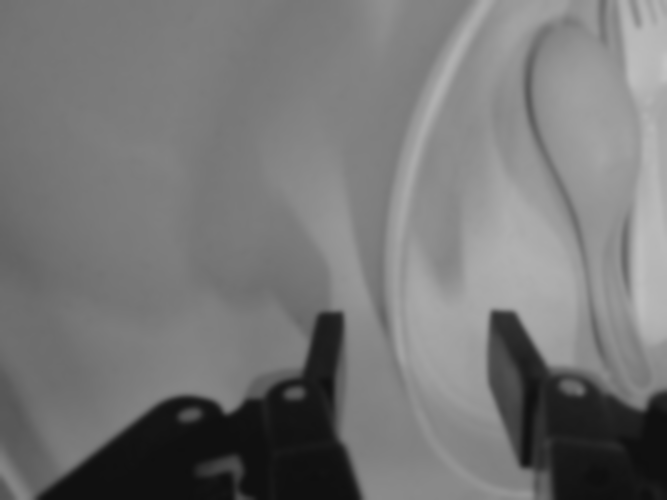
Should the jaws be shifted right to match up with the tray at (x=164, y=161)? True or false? False.
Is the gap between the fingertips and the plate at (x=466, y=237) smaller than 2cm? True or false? False.
